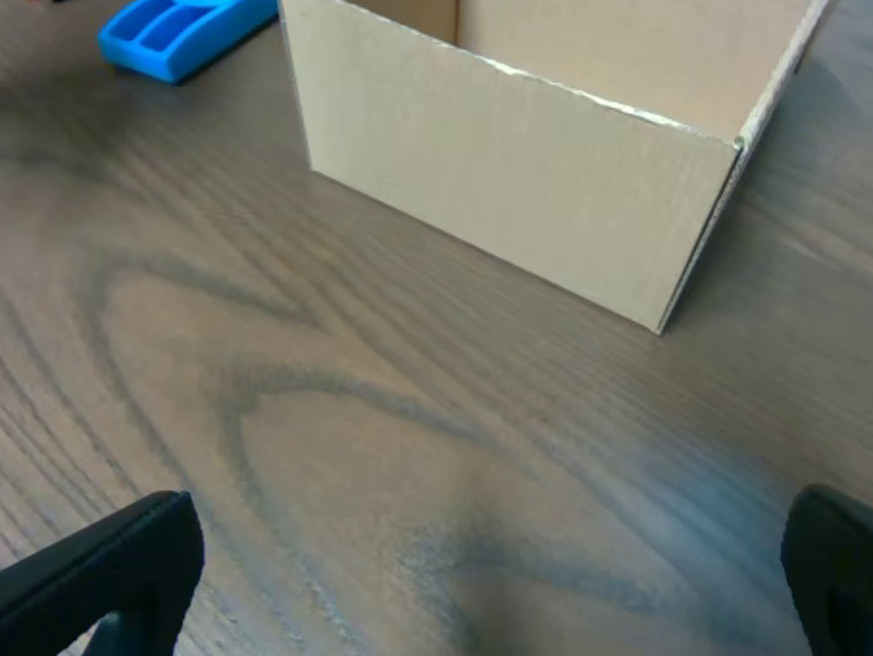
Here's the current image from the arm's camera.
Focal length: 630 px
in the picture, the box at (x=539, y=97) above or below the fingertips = above
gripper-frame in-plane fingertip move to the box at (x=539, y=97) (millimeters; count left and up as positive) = [-18, 48]
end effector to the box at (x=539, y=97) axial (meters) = 0.154
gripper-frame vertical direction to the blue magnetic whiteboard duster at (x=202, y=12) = up
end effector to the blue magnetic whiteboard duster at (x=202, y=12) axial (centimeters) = 33.5
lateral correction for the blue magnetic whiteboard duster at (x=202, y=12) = left
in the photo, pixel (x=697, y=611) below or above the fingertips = below
